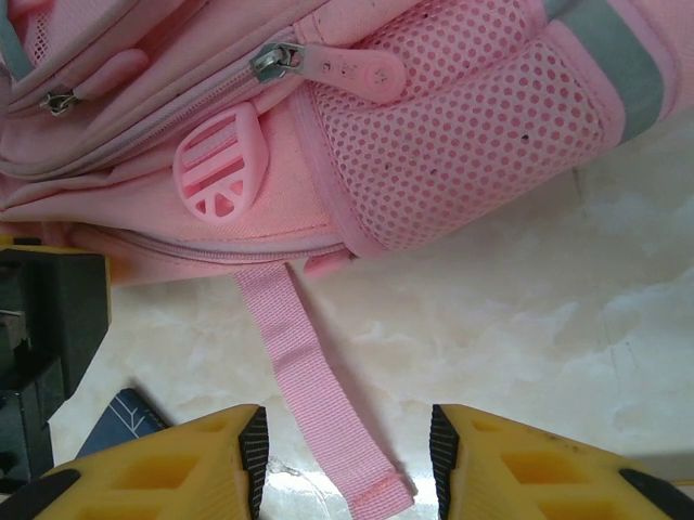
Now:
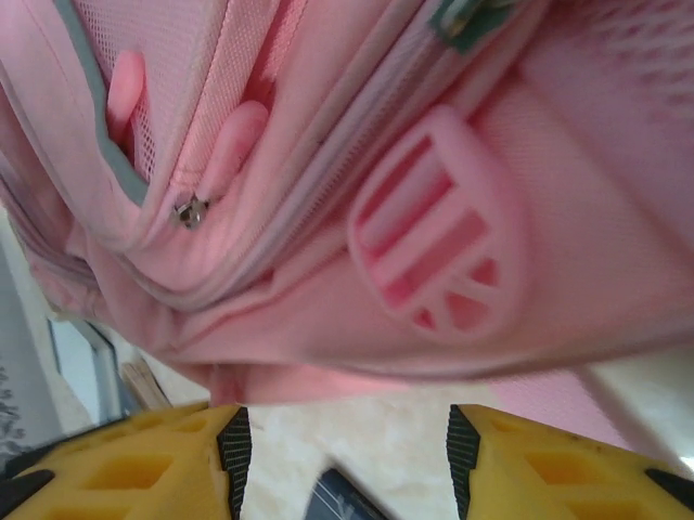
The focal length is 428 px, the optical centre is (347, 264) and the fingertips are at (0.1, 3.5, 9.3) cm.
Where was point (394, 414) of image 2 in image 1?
[202, 339]
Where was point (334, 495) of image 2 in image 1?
[129, 408]
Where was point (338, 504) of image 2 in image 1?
[132, 415]
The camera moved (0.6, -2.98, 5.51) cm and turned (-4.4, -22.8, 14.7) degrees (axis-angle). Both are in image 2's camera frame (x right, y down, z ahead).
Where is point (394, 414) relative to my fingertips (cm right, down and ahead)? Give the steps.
Same point in image 1: (202, 339)
Lens distortion: small
Corrected for the turn = (202, 339) rotated by (4.4, 22.8, -14.7) degrees = (395, 314)
Shift in y = 314 - 414 = -100 px
Pixels from centre = 314 - 264 = 50 px
Depth = (focal length * move down - pixels from centre * move ahead) / shift = (428 * (-2.98) - 50 * 5.51) / (-100) = (-1275.44 - 275.5) / (-100) = -1550.94 / (-100) = 15.5 cm
Right of the camera = (x - centre x) * depth / focal length = (394 - 347) * 15.5 / 428 = 1.7 cm
Down from the camera = (y - centre y) * depth / focal length = (414 - 264) * 15.5 / 428 = 5.4 cm
From the fingertips = (right, down, depth) - fingertips = (1.7, 5.4, 15.5) - (0.1, 3.5, 9.3) = (1.6, 1.9, 6.2) cm
Would the fingertips close on that exact spot? no
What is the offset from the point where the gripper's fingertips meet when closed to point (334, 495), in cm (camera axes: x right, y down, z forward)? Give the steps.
Same point in image 1: (129, 408)
Lens distortion: small
Corrected for the turn = (129, 408) rotated by (4.4, 22.8, -14.7) degrees = (350, 385)
Shift in y = 385 - 495 = -110 px
Pixels from centre = 385 - 264 = 121 px
Depth = (focal length * move down - pixels from centre * move ahead) / shift = (428 * (-2.98) - 121 * 5.51) / (-110) = (-1275.44 - 666.71) / (-110) = -1942.15 / (-110) = 17.7 cm
Right of the camera ~ -0.5 cm
Down from the camera ~ 9.7 cm
From the fingertips = (right, down, depth) - fingertips = (-0.5, 9.7, 17.7) - (0.1, 3.5, 9.3) = (-0.6, 6.2, 8.4) cm
Would the fingertips close on that exact spot? no
